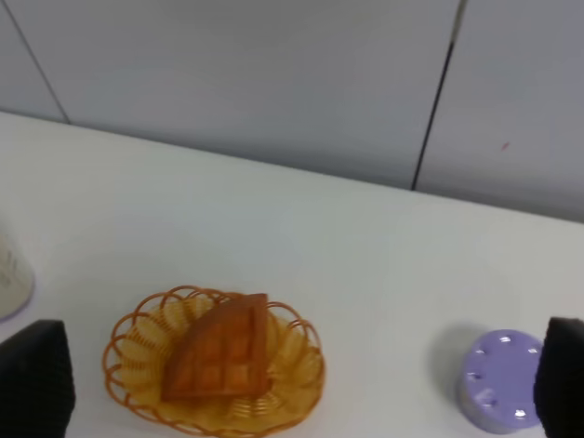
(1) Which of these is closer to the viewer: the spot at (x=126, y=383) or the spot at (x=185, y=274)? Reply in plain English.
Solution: Going with the spot at (x=126, y=383).
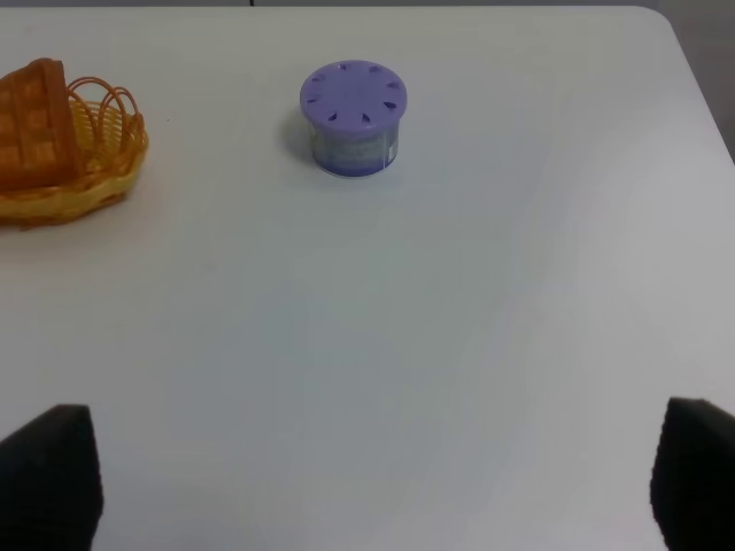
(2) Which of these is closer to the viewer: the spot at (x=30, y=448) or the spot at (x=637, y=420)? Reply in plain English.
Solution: Going with the spot at (x=30, y=448).
